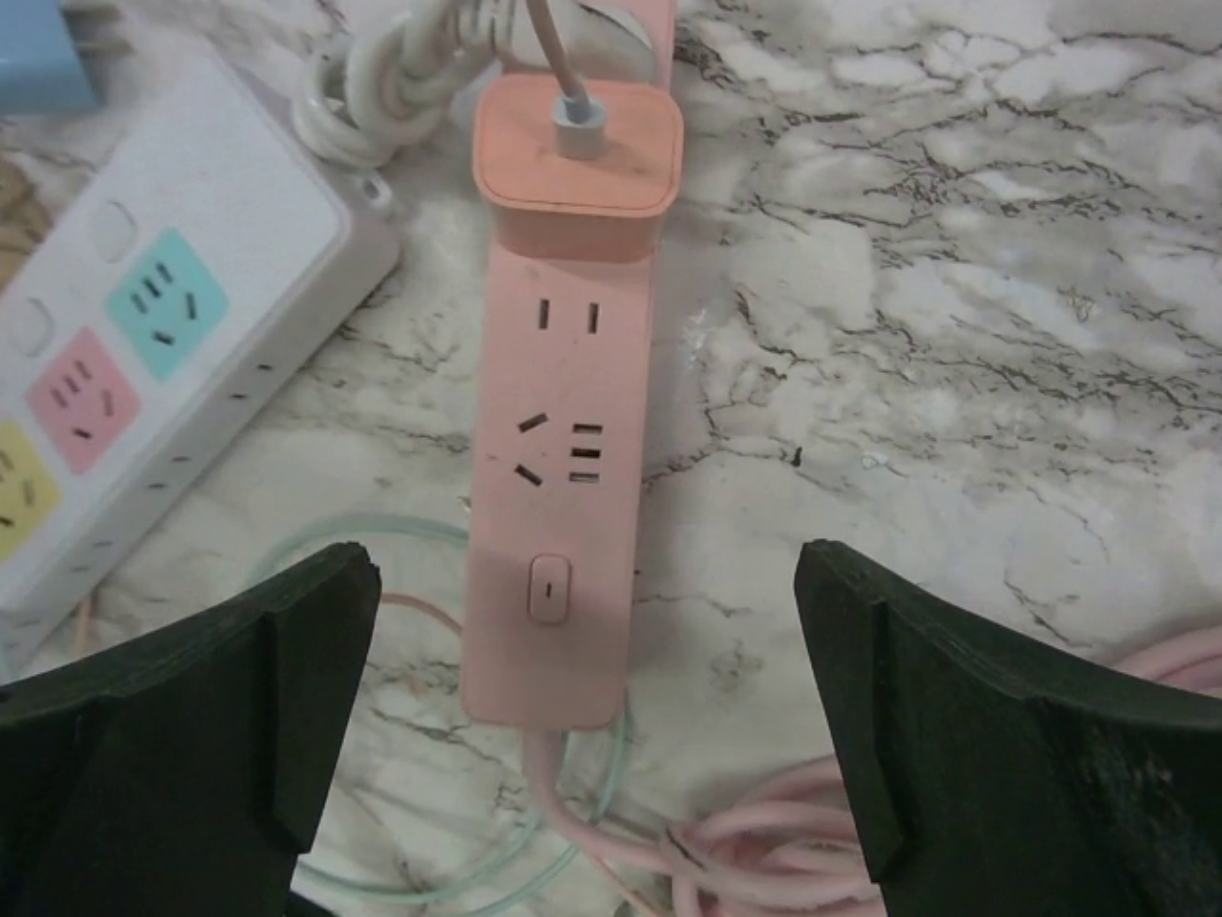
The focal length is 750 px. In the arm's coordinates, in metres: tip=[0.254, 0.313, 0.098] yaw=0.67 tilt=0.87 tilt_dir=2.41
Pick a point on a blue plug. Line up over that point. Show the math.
Blue plug: pixel (44, 77)
Spot straight below the gripper: (629, 535)
Error right in the image ≈ -0.186 m
Error up in the image ≈ 0.142 m
Image right, in the arm's axes = (cos(yaw), sin(yaw)) = (cos(0.67), sin(0.67)) = (0.784, 0.621)
Image up, in the arm's axes = (-sin(yaw), cos(yaw)) = (-0.621, 0.784)
Move = error right · image right + error up · image up = -0.186 · (0.784, 0.621) + 0.142 · (-0.621, 0.784) = (-0.234, -0.004) m
New position = tip + move = (0.254, 0.313) + (-0.234, -0.004) = (0.020, 0.309) m
Length of the move = √((-0.234)² + (-0.004)²) = 0.234 m
Lined up before the move (within 0.02 m)? 0.234 ≥ 0.02, so no
